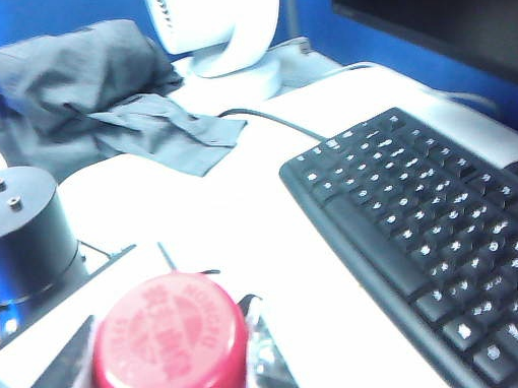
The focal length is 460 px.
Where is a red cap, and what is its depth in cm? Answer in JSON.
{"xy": [176, 332], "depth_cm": 8.9}
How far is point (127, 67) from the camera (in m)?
0.627
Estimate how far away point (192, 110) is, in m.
0.648
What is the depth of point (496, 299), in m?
0.301
